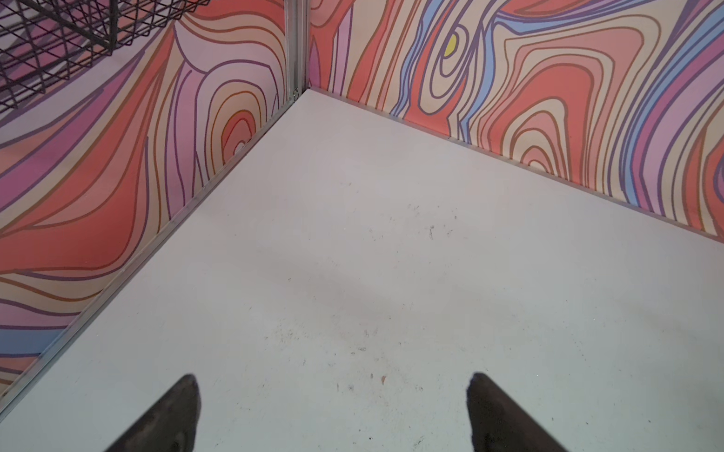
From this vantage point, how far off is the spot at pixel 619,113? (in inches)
20.0 inches
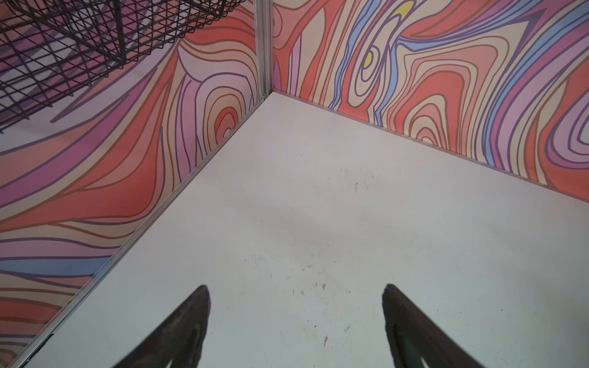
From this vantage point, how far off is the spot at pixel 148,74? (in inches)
12.6 inches
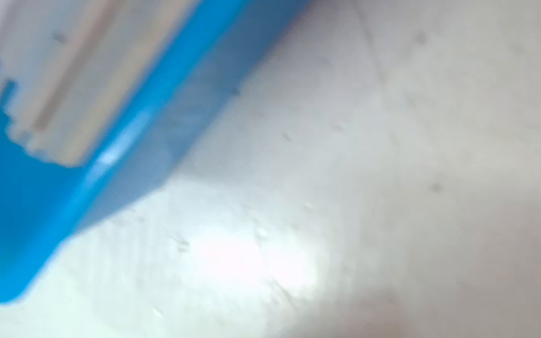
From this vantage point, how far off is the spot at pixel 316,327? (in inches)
3.7 inches
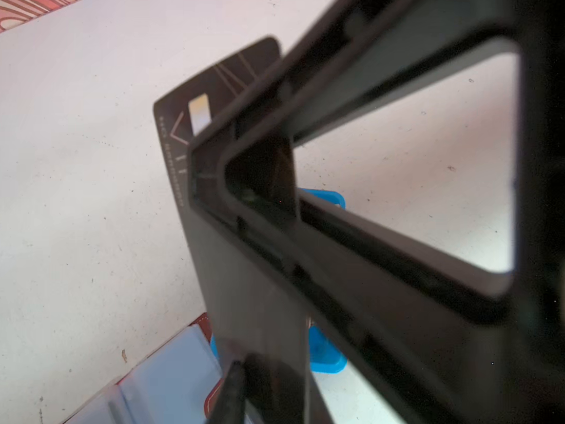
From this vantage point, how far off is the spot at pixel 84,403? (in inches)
10.6 inches
